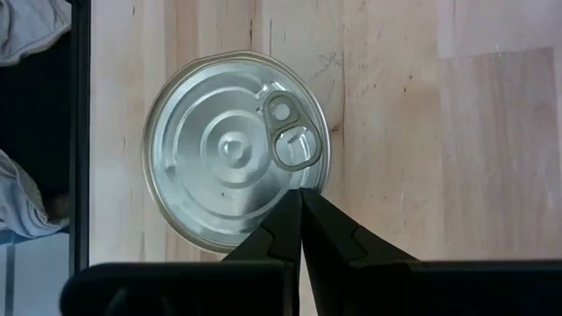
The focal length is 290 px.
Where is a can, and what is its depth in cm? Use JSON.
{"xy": [237, 136], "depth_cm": 13.3}
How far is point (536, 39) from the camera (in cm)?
11.8
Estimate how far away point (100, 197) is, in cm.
19.8
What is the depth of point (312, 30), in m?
0.150
